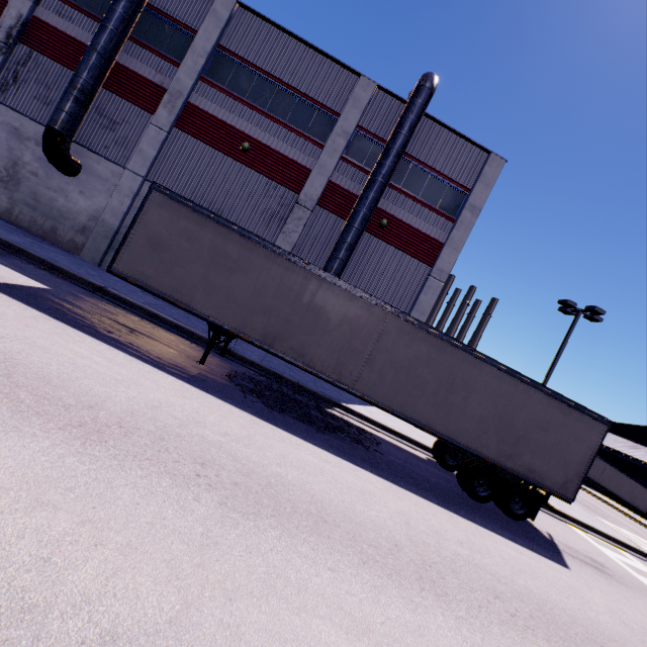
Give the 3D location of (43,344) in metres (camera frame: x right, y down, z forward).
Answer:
(-4.98, 0.37, 5.76)

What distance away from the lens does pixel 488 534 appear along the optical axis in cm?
752

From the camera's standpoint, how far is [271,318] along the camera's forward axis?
9289 mm

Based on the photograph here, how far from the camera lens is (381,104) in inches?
672

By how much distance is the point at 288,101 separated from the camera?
1678 cm

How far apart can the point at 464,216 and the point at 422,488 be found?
1442cm

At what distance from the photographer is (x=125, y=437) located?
4.33 metres

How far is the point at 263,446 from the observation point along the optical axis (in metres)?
6.14

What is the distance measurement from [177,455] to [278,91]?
60.5 feet

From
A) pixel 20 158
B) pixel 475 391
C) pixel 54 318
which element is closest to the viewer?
pixel 54 318

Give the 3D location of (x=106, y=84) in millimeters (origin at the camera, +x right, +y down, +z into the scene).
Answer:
(-10636, -11727, 15867)

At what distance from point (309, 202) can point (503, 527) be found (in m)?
15.2

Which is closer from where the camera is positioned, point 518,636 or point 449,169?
point 518,636

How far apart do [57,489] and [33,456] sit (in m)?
0.54

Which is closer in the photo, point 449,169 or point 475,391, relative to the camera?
point 475,391

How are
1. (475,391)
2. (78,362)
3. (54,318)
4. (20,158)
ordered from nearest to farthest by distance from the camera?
(78,362) → (54,318) → (475,391) → (20,158)

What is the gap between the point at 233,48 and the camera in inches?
643

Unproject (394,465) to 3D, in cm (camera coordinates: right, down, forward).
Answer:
(201, 400, 912)

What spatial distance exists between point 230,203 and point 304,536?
52.0ft

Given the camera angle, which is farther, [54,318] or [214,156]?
[214,156]

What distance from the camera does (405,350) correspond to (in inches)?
375

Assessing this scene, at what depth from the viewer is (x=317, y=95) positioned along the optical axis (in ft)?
55.1

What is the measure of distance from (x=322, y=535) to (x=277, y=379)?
26.0 feet
